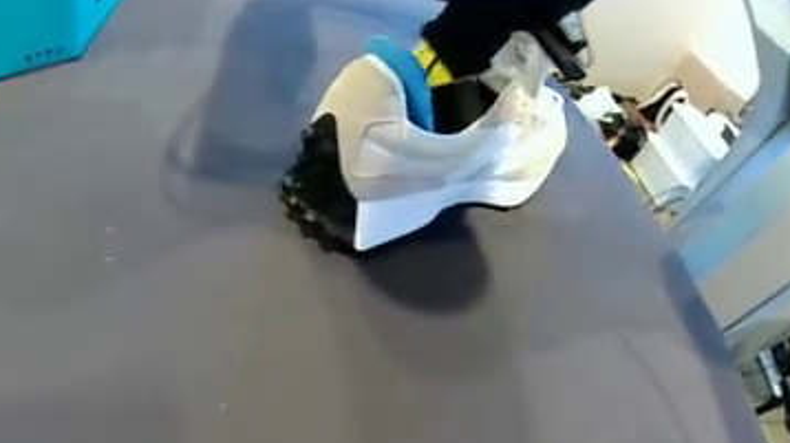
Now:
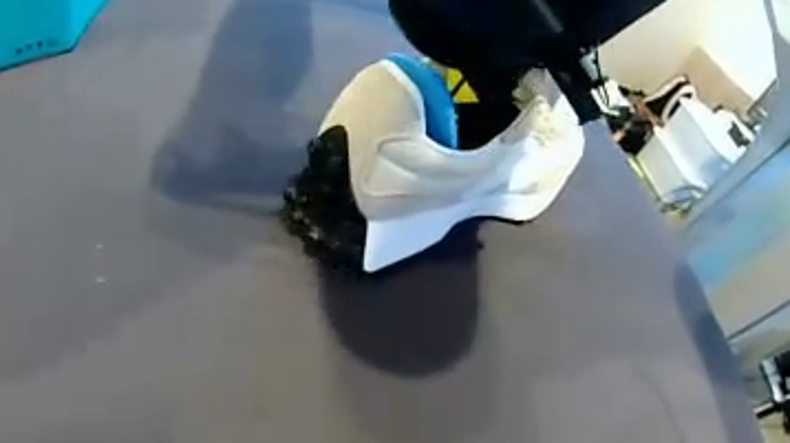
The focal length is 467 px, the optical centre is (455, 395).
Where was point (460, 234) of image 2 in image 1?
[447, 219]
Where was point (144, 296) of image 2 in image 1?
[152, 279]
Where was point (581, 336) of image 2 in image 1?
[570, 316]
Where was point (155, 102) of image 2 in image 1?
[160, 106]
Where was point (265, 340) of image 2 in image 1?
[266, 317]
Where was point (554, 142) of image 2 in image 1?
[537, 128]
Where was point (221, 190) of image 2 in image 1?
[224, 184]
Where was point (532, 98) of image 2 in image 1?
[509, 82]
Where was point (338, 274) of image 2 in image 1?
[334, 258]
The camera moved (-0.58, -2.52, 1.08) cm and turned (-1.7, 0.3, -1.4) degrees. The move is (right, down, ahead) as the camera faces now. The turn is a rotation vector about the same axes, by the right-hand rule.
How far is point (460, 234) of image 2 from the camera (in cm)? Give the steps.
Match in image 1: (447, 219)
Lens distortion: too large to triangulate
Depth by eye ≈ 32.8 cm
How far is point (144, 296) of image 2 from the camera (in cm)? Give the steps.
Match in image 1: (152, 279)
Lens distortion: too large to triangulate
Depth by eye ≈ 21.7 cm
